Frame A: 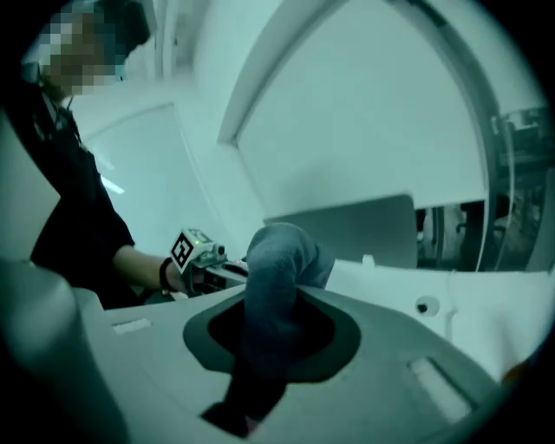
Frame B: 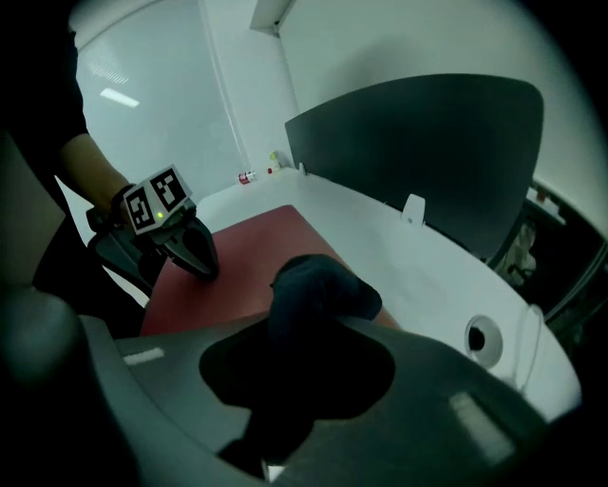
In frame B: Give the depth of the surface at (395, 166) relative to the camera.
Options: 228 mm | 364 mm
228 mm

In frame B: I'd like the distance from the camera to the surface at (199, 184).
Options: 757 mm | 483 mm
757 mm

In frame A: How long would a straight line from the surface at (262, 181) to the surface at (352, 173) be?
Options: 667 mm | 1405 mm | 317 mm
667 mm

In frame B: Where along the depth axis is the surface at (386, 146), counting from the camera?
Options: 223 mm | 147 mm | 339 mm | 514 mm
223 mm

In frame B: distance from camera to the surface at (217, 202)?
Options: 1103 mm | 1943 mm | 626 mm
626 mm

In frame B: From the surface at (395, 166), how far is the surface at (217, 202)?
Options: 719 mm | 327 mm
719 mm

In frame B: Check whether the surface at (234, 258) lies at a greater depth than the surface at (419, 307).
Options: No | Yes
Yes

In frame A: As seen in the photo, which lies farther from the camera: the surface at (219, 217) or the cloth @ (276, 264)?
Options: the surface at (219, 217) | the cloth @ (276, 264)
the surface at (219, 217)

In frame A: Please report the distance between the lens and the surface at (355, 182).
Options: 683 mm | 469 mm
469 mm

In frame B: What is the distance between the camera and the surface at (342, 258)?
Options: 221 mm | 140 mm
221 mm

